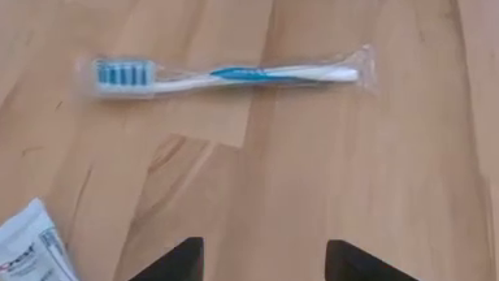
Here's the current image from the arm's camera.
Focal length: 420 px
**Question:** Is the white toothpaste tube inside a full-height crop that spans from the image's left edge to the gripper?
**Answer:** yes

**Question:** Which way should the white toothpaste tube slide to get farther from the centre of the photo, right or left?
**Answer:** left

